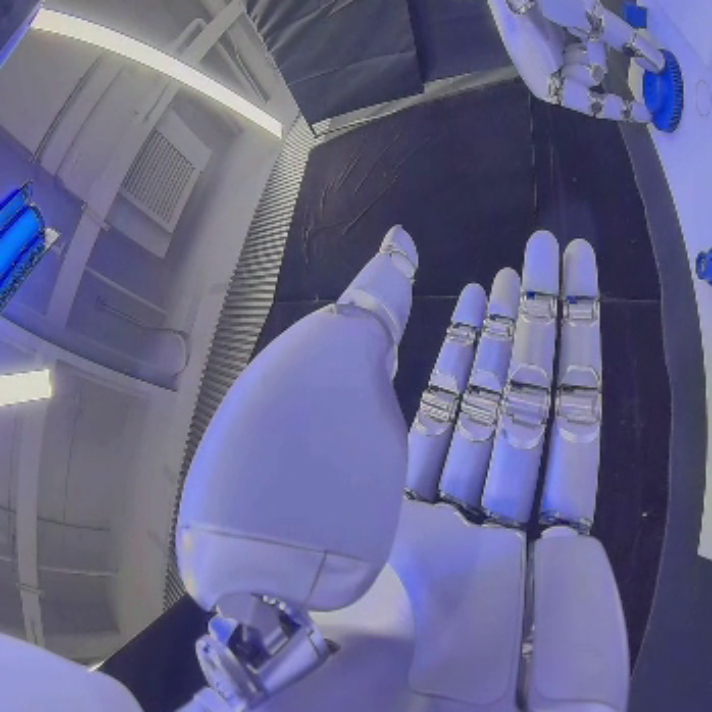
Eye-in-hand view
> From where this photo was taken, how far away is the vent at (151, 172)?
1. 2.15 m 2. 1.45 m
2
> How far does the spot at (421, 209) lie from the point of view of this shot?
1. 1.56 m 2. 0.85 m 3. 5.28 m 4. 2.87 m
2
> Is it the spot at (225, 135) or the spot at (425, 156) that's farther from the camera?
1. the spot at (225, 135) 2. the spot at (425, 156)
1
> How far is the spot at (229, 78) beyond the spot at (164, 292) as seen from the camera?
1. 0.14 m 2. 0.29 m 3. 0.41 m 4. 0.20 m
2
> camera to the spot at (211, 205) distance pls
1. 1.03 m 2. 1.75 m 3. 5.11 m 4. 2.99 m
2
